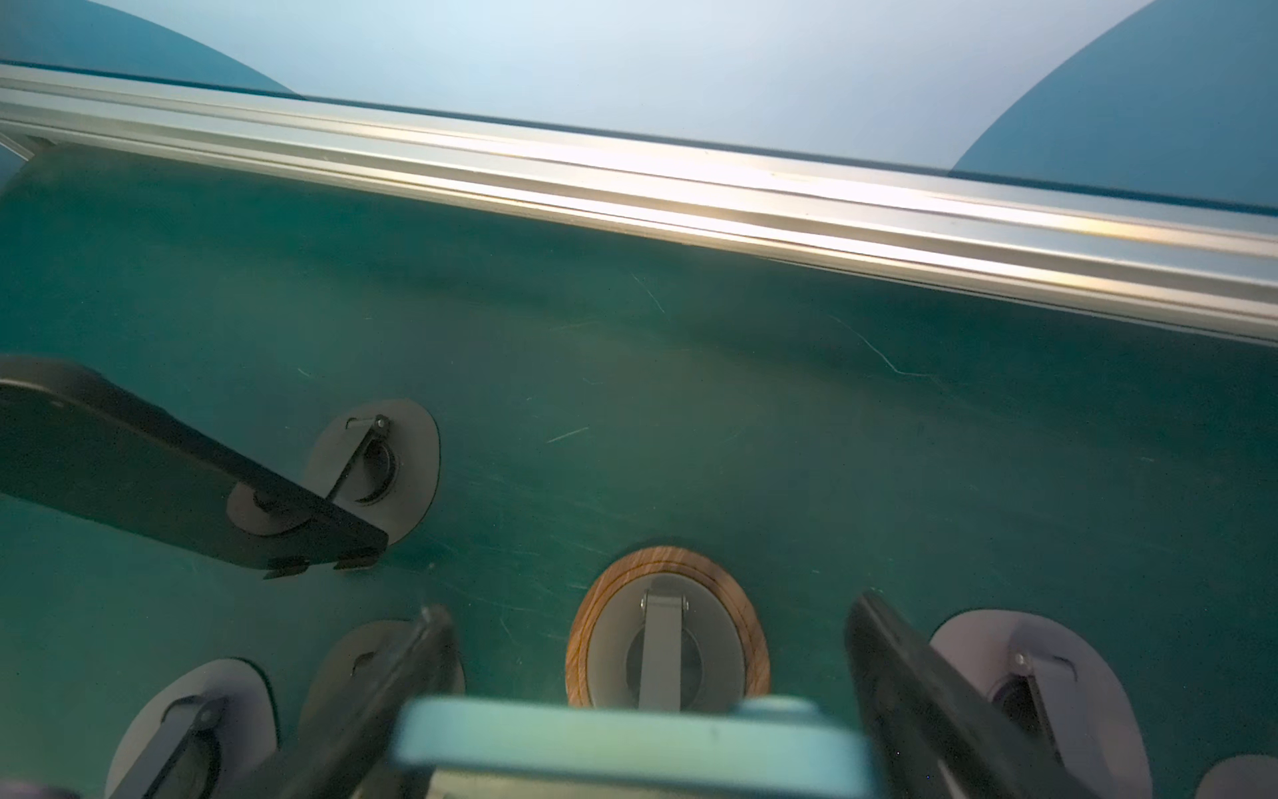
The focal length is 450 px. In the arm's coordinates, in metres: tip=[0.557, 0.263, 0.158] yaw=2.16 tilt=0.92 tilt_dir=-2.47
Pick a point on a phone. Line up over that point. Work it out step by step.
Phone: at (623, 740)
Spot straight below the gripper: (666, 611)
Offset right in the image ~ 0.003 m
Offset up in the image ~ -0.010 m
Image right, in the arm's axes = (cos(yaw), sin(yaw)) = (cos(2.16), sin(2.16)) = (-0.556, 0.831)
Image up, in the arm's axes = (-sin(yaw), cos(yaw)) = (-0.831, -0.556)
Move = offset right * image right + offset up * image up = 0.003 * (-0.556, 0.831) + (-0.010) * (-0.831, -0.556) = (0.007, 0.008) m
New position = tip + move = (0.557, 0.263) + (0.007, 0.008) = (0.564, 0.271) m
Length of the move = sqrt(0.007**2 + 0.008**2) = 0.011 m
Already lined up (within 0.02 m)? 0.011 < 0.02, so yes
